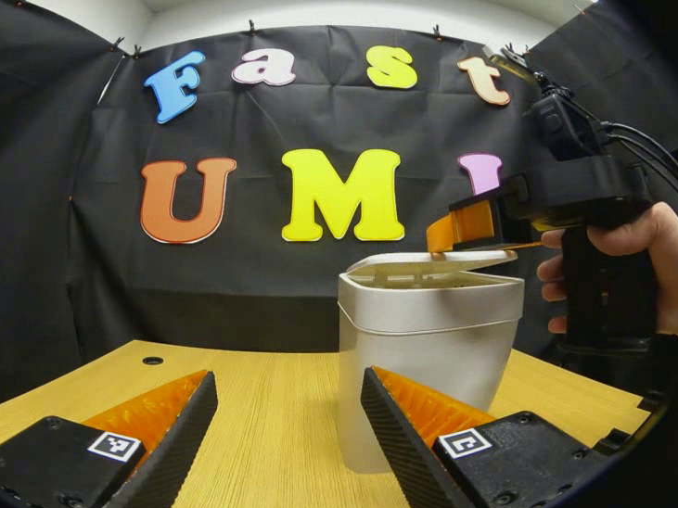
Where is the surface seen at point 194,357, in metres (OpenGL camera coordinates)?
(-0.343, -0.291, -0.619)

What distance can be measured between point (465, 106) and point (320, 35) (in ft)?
2.057

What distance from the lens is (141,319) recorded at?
0.710 m

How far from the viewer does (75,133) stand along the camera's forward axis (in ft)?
2.010

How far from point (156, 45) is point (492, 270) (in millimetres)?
1658

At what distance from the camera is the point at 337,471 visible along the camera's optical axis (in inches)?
11.27

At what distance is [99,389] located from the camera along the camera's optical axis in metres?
0.363

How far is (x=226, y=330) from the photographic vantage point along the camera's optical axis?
2.404 ft

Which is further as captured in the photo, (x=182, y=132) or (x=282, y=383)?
(x=182, y=132)

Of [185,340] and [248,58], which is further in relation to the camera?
[248,58]

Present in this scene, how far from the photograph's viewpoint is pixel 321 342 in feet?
2.501

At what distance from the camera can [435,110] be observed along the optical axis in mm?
887

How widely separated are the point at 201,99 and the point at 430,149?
0.797 meters

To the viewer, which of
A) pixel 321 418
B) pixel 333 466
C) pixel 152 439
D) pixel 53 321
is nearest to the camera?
pixel 152 439

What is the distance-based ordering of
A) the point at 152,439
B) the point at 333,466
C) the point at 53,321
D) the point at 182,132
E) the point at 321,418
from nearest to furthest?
the point at 152,439, the point at 333,466, the point at 321,418, the point at 53,321, the point at 182,132

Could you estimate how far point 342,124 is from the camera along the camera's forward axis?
0.857 metres

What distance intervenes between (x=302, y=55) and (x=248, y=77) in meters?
0.230

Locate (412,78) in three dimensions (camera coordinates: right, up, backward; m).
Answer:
(0.300, 0.725, -0.892)

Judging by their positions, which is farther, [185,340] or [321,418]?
[185,340]

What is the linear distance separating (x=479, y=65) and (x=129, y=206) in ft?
4.786

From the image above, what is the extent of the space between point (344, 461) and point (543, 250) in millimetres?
852

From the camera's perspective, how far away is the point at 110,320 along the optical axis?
0.694 m

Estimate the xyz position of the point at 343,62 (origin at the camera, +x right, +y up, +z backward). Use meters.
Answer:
(0.049, 0.778, -0.859)
